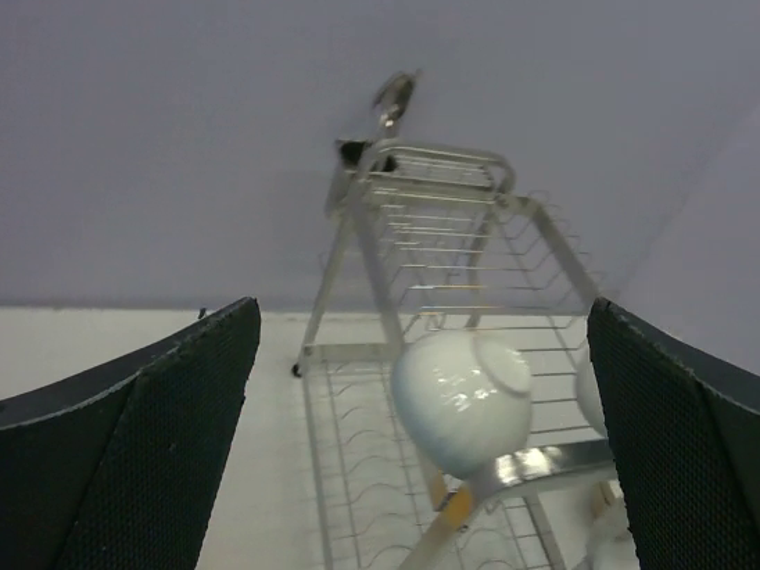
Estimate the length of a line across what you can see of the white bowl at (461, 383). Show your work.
Real size ≈ 10.1 cm
Edge pixels: (405, 428), (526, 363)
Apparent size = √((526 - 405)² + (428 - 363)²) = 137 px
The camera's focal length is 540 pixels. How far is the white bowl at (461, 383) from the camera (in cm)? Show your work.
Distance = focal length × real size / apparent size = 540 × 10.1 / 137 = 39.8 cm
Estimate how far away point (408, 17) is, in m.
0.65
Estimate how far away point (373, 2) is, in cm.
62.7
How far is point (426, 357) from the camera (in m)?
0.39
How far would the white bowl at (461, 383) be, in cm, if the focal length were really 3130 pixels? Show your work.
Distance = focal length × real size / apparent size = 3130 × 10.1 / 137 = 230.8 cm
